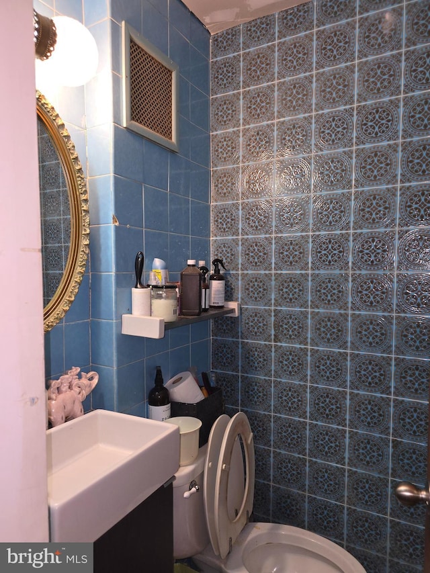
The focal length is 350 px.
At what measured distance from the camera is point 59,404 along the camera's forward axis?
1.01 m

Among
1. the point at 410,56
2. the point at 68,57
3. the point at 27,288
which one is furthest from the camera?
the point at 410,56

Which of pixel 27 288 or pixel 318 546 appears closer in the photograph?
pixel 27 288

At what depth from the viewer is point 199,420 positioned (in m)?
1.31

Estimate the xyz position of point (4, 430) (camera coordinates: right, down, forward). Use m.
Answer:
(-0.24, 0.17, 0.40)

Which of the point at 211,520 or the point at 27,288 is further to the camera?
the point at 211,520

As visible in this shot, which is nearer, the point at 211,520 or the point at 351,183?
the point at 211,520

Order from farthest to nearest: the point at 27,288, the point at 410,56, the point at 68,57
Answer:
the point at 410,56 > the point at 68,57 > the point at 27,288

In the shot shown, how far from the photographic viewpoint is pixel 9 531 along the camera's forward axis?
41 cm

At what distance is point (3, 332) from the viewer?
0.40 meters

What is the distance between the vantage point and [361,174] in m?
1.36

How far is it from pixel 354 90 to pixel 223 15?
2.21 feet

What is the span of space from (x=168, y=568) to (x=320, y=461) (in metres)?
0.76

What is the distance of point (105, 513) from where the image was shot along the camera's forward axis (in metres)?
0.75

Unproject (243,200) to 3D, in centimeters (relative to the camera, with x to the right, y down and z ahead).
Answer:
(13, -40, 160)

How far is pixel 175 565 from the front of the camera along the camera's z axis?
4.08 feet

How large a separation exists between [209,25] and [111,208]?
1.08 metres

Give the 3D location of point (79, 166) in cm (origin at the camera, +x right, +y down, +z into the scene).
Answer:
(-43, -38, 110)

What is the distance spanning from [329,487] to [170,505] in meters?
0.80

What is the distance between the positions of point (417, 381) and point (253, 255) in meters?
0.82

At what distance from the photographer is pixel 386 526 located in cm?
137

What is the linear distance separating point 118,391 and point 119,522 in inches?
16.3

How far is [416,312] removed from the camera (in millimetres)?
1295
